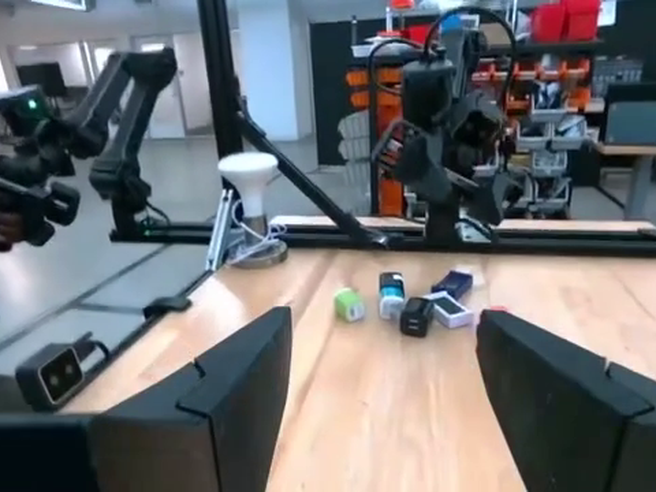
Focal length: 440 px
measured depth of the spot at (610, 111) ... 195 centimetres
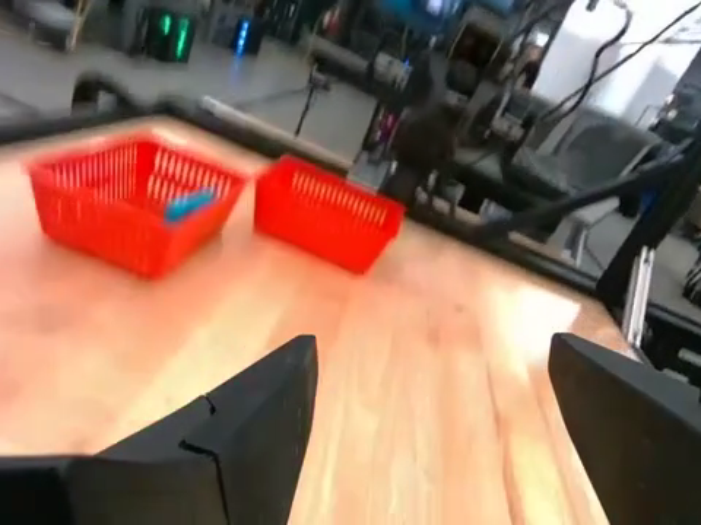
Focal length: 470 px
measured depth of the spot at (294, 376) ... 9 centimetres
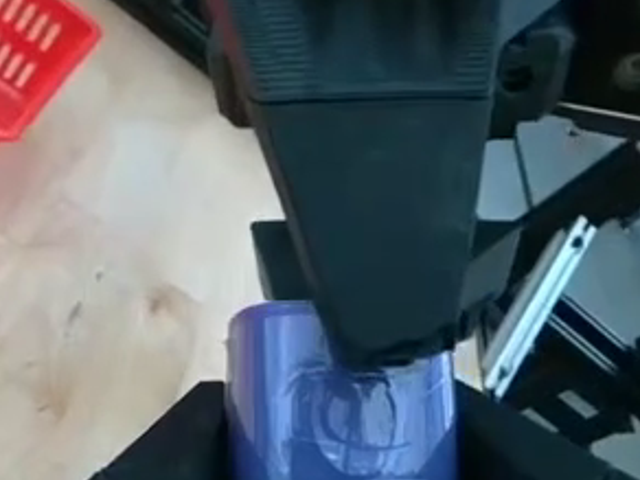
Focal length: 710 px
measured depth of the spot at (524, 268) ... 58 centimetres
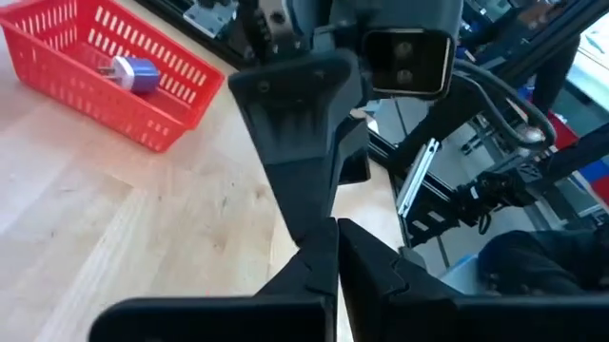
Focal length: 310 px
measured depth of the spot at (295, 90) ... 14 centimetres
